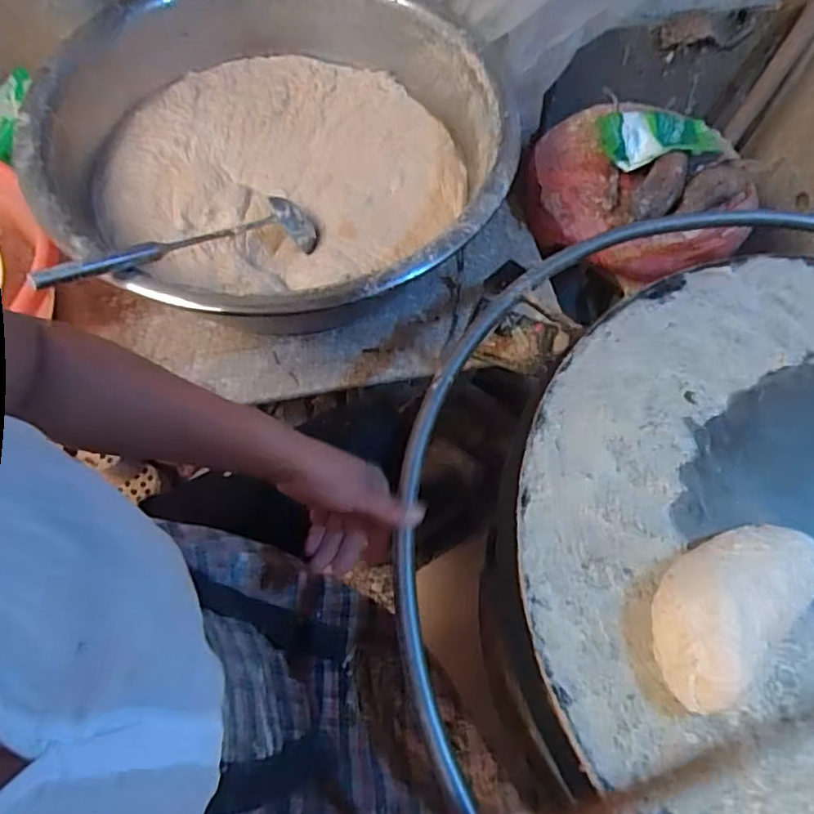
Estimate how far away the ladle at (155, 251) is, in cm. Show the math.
Edges: (30, 273), (320, 233)
Real size ≈ 33.6 cm
Size in pixels = √((320 - 30)² + (273 - 233)²) = 293 px
Focal length ≈ 610 px
Distance = focal length · real size / size in pixels = 610 · 33.6 / 293 = 70.0 cm
